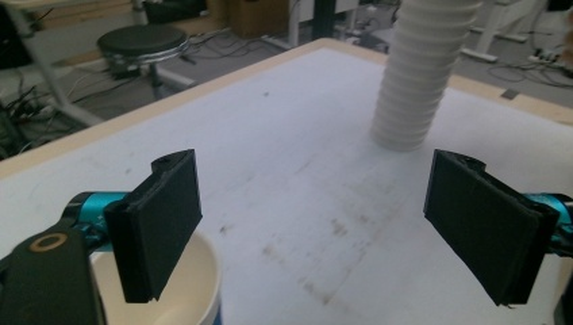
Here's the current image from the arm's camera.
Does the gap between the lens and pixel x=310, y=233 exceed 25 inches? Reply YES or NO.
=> NO
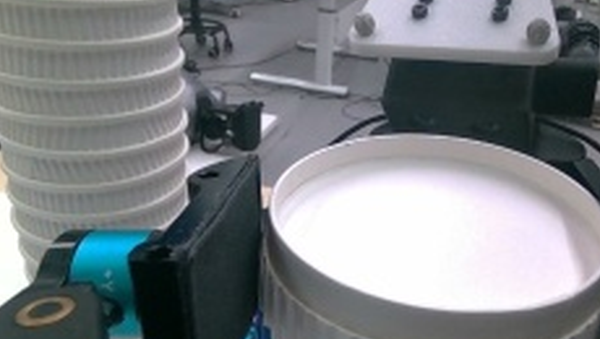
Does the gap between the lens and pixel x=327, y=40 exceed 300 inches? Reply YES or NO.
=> NO
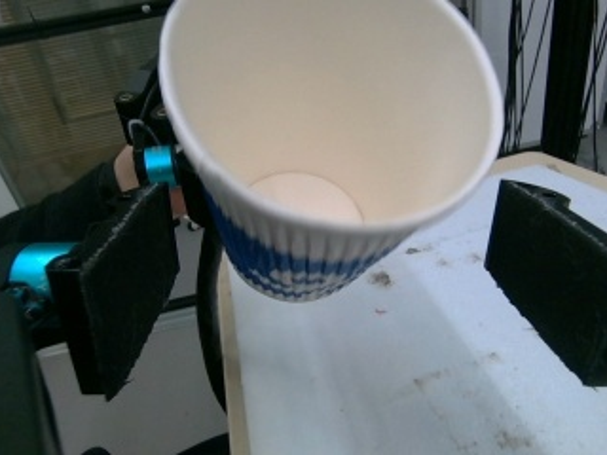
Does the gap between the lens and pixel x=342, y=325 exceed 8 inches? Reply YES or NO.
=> YES
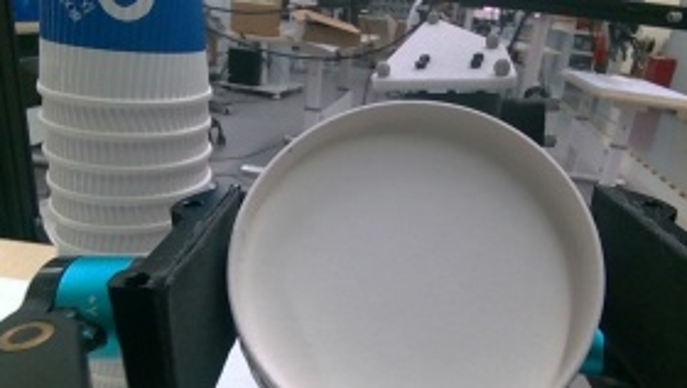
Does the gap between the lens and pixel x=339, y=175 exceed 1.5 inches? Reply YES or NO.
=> YES
